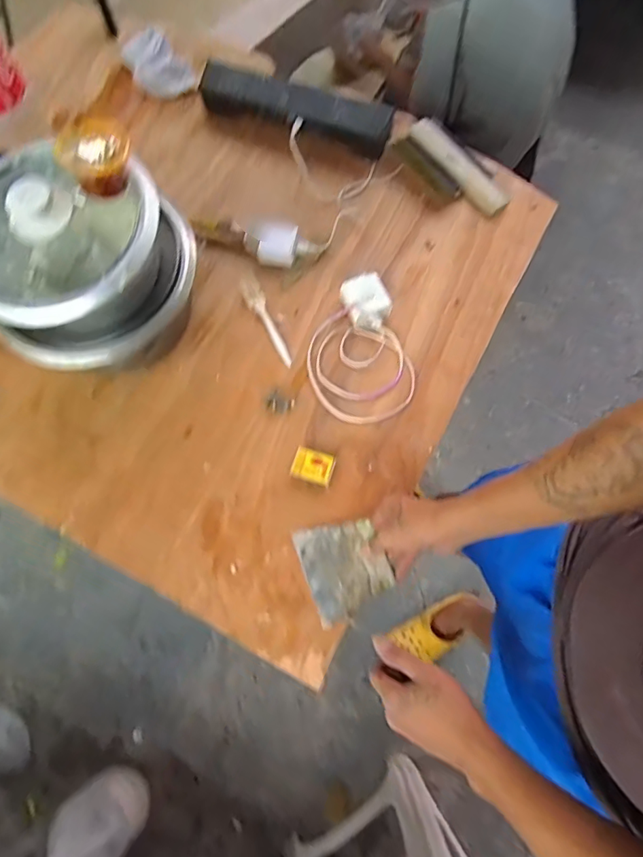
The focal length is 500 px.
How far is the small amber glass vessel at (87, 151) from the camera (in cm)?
50.3
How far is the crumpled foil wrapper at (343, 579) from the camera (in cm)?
58.6
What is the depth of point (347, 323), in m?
0.65
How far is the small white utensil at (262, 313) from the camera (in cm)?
69.8
